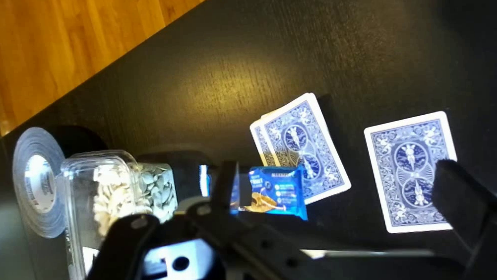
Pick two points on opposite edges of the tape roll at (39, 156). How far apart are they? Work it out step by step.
True size ≈ 15.6 cm
Opposite edges: (38, 127), (38, 234)
Size in pixels = 234 - 127 = 107 px
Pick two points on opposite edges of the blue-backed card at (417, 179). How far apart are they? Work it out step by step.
True size ≈ 9.1 cm
Opposite edges: (404, 119), (429, 230)
Size in pixels = √((429 - 404)² + (230 - 119)²) = 114 px
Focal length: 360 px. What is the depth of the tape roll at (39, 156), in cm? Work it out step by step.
Depth = focal length × true size / size in pixels = 360 × 15.6 / 107 = 52.5 cm
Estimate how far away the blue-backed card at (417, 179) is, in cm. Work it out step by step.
Depth = focal length × true size / size in pixels = 360 × 9.1 / 114 = 28.7 cm
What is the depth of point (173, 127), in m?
0.434
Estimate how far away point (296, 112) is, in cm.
33.4
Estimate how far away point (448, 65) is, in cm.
27.2
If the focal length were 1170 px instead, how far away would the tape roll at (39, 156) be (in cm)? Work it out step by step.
Depth = focal length × true size / size in pixels = 1170 × 15.6 / 107 = 170.6 cm
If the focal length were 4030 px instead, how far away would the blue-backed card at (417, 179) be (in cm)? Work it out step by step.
Depth = focal length × true size / size in pixels = 4030 × 9.1 / 114 = 321.7 cm
